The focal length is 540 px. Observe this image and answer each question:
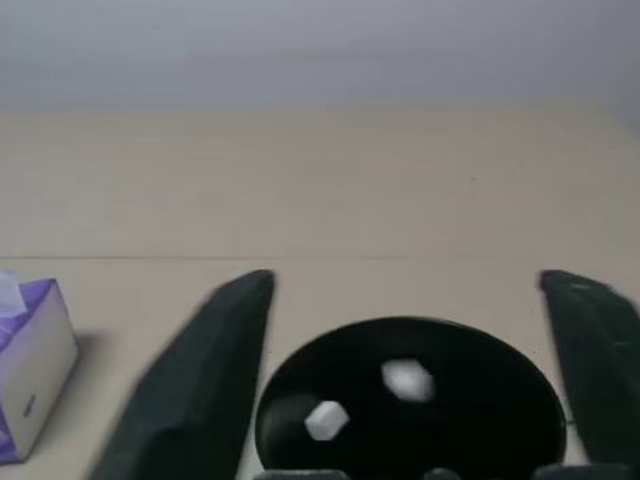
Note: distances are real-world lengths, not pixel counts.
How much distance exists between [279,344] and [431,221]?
248mm

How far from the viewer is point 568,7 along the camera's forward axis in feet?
4.261

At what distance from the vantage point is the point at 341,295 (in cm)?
44.0

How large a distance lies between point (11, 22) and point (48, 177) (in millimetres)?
937

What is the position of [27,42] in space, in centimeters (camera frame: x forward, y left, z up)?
(145.8, 77.0, 52.2)

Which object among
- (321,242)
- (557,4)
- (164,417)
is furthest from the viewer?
(557,4)

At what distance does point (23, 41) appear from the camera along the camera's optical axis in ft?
4.780

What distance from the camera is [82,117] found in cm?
110.7

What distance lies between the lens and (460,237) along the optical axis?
523 mm

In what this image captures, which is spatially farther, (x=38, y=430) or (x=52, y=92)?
(x=52, y=92)

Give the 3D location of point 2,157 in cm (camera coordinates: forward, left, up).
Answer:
(86.9, 49.9, 13.0)

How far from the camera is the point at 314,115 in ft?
3.362

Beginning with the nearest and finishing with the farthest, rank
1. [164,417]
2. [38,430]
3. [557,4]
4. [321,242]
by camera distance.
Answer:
1. [164,417]
2. [38,430]
3. [321,242]
4. [557,4]

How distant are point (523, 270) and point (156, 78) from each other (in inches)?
49.85

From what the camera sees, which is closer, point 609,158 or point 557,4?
point 609,158

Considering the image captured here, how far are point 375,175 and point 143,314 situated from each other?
372 mm

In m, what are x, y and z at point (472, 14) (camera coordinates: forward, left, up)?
(1.326, -0.385, 0.568)

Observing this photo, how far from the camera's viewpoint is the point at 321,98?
145.3 centimetres

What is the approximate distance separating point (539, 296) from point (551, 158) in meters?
0.384

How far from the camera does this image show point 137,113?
110.8cm

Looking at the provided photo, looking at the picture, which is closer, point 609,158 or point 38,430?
point 38,430

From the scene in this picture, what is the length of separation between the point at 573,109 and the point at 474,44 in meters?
0.443

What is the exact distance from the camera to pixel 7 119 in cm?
113.3
